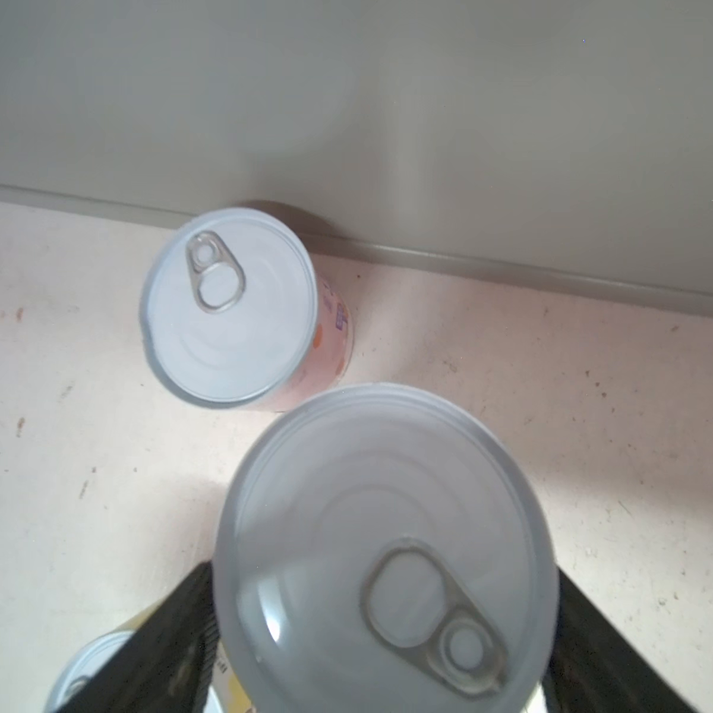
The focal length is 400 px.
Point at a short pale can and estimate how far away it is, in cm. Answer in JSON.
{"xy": [384, 542], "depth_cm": 8.6}
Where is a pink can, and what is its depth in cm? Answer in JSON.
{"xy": [230, 309], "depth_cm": 15.6}
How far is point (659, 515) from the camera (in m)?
0.175
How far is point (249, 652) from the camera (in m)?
0.081
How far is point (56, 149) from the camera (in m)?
0.171
